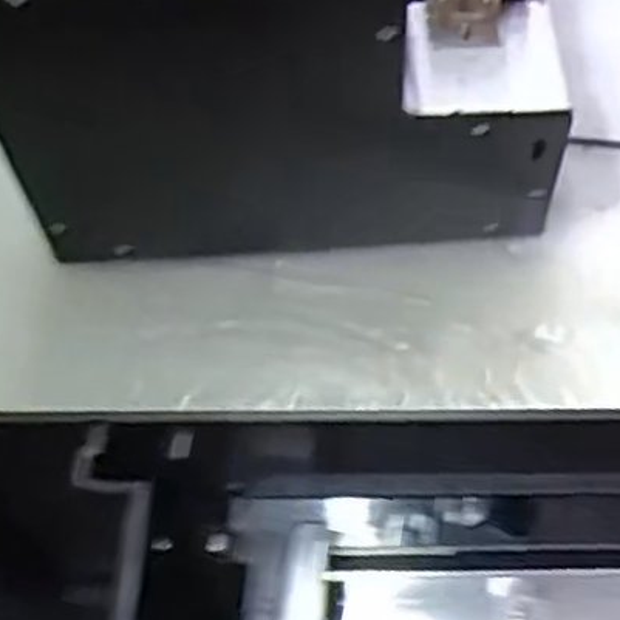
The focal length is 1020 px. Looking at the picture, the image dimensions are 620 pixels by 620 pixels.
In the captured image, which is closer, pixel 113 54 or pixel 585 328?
pixel 113 54

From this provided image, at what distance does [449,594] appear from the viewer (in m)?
0.23

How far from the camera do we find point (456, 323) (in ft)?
1.21

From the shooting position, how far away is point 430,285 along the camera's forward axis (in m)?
0.38

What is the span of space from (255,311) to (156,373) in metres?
0.04

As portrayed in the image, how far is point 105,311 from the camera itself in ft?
1.24

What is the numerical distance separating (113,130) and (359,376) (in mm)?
118

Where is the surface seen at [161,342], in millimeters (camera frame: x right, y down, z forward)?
(-52, 11, 371)

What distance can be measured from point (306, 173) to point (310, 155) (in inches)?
0.45

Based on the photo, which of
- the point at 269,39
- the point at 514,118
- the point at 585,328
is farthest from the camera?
the point at 585,328

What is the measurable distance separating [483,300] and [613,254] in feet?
0.17

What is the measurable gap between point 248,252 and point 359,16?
127 millimetres

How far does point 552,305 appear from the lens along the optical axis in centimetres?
36.5

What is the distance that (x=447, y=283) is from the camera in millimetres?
377

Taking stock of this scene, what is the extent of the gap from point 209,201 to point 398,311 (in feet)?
0.26

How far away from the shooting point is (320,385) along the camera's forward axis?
14.16 inches

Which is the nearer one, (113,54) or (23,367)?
(113,54)

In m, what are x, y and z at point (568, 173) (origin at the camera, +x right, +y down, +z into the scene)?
(0.101, -0.053, 0.390)

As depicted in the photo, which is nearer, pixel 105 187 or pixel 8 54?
pixel 8 54

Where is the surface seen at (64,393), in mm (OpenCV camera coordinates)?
(-83, 28, 365)

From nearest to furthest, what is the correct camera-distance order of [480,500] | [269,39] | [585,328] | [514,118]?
[480,500]
[269,39]
[514,118]
[585,328]

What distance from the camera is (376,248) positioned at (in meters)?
0.38

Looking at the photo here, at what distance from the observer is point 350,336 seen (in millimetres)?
369
